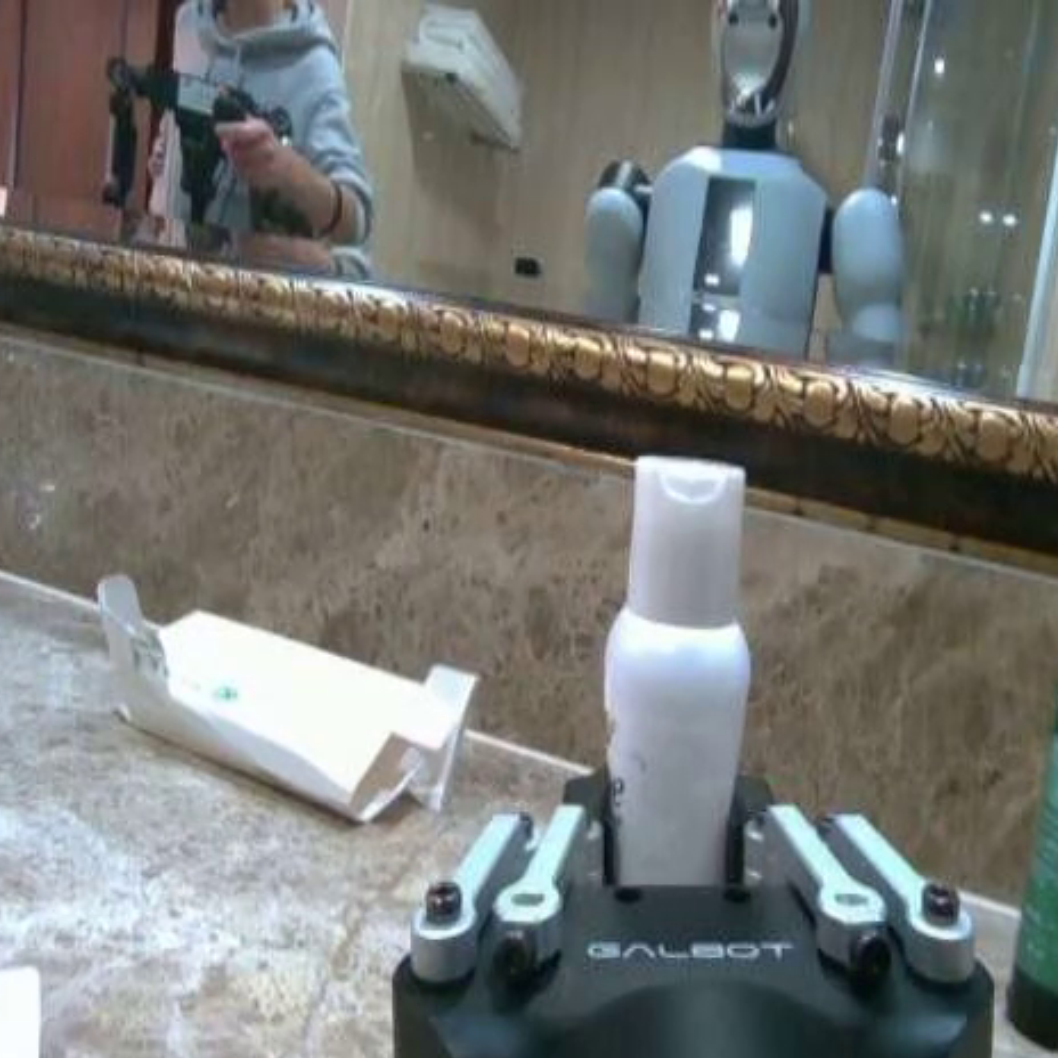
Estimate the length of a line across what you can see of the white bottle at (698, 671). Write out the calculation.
Actual size ≈ 3.6 cm
Opposite edges: (605, 671), (751, 671)
Apparent size = 751 - 605 = 146 px
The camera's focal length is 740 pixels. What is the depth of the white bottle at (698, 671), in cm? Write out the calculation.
Distance = focal length * actual size / apparent size = 740 * 3.6 / 146 = 18.2 cm
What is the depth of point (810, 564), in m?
0.37
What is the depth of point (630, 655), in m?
0.18
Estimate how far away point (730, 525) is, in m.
0.18
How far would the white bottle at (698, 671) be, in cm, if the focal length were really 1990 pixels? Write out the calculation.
Distance = focal length * actual size / apparent size = 1990 * 3.6 / 146 = 49.1 cm
